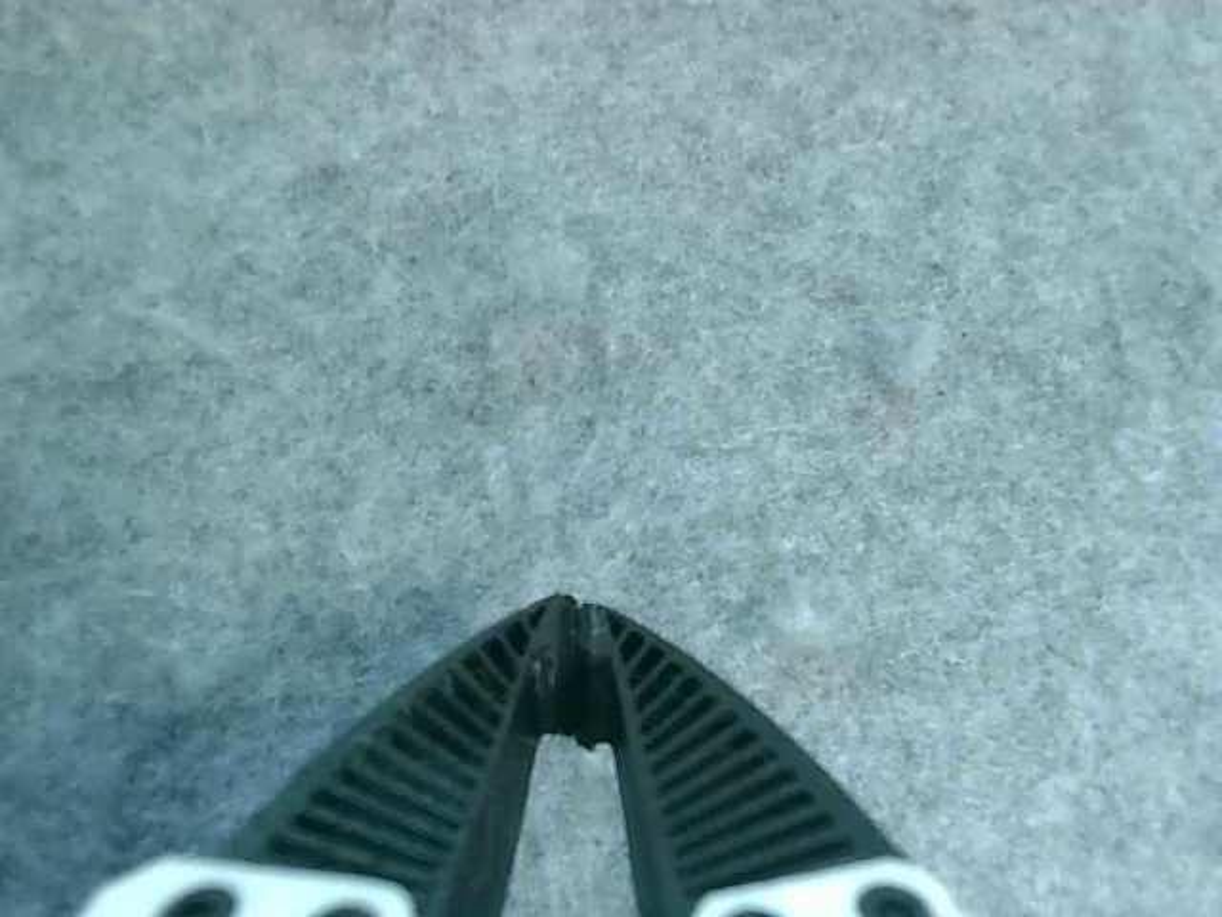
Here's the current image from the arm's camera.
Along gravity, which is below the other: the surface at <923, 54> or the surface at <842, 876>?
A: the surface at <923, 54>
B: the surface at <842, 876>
A: the surface at <923, 54>
